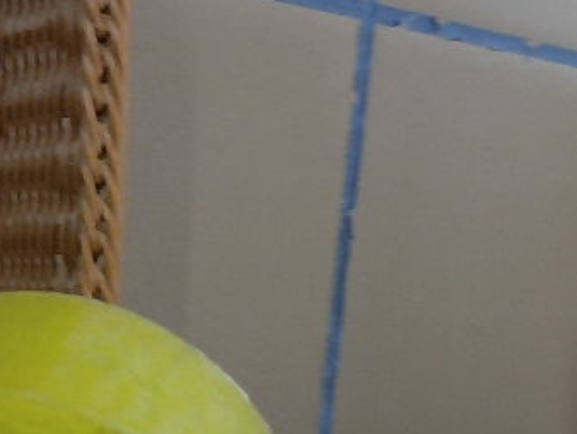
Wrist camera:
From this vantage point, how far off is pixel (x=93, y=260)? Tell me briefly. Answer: It's about 25.7 centimetres away.
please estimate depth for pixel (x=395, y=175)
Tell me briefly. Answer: Looks like 43.0 centimetres.
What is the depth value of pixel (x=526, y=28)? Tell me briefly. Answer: Close to 47.8 centimetres.
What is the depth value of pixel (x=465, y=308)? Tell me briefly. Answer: Roughly 47.9 centimetres from the viewpoint.
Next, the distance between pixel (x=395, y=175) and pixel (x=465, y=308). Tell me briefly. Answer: 10.1 centimetres or so.
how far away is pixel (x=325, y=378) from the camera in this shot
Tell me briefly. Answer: That's 42.0 centimetres.
